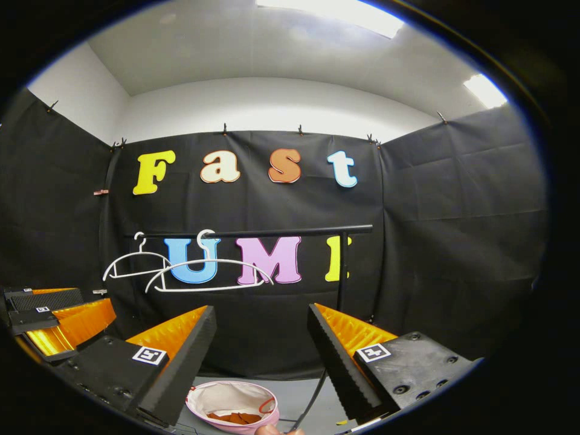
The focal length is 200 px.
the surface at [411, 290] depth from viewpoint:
0.920 m
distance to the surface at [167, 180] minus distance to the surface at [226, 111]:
-0.524 m
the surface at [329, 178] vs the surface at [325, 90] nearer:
the surface at [329, 178]
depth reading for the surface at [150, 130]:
1.259 m
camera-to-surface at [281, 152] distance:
1.161 m
